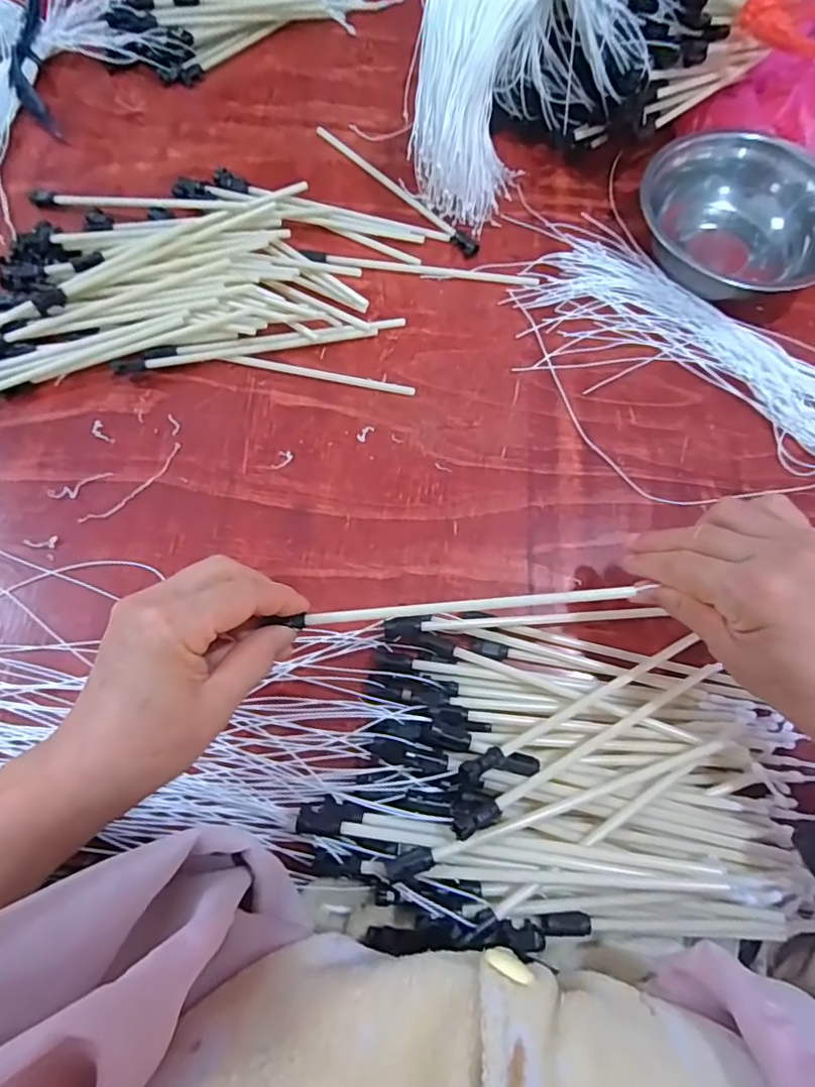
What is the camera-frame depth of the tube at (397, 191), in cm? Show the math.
Edges: (316, 134), (477, 253)
Real size across the line of sight ≈ 17.8 cm
Size in the image = sqrt((477 - 316)^2 + (253 - 134)^2) = 200 px
Focal length ≈ 570 px
Distance = focal length * real size / size in the image = 570 * 17.8 / 200 = 50.7 cm
